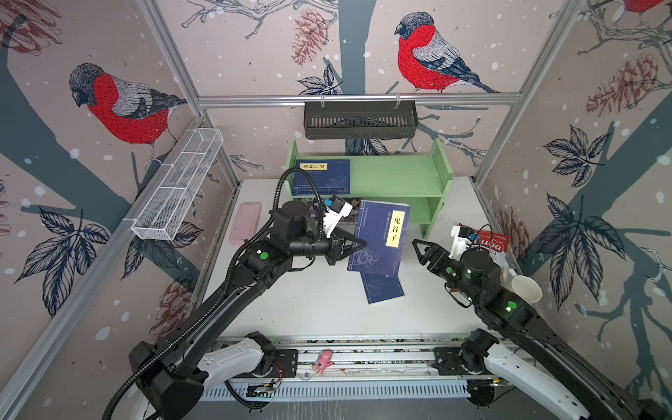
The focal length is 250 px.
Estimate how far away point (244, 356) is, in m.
0.579
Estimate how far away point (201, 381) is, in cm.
44.3
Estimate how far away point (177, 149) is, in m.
0.831
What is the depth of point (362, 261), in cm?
63.4
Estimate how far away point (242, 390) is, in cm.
71.0
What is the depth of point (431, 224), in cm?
92.3
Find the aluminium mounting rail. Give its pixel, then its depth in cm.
(405, 359), 76.2 cm
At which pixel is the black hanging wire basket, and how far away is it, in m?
(324, 120), 0.949 m
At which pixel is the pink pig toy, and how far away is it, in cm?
(324, 361), 73.3 cm
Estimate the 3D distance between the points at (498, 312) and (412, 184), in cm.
43.8
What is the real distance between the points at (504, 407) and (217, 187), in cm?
125.6
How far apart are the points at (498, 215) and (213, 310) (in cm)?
113.6
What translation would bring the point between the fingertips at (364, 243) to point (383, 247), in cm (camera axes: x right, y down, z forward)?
4.8, 0.9, 0.4
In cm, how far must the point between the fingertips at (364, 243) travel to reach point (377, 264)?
6.4
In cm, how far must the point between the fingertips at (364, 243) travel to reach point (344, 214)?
10.4
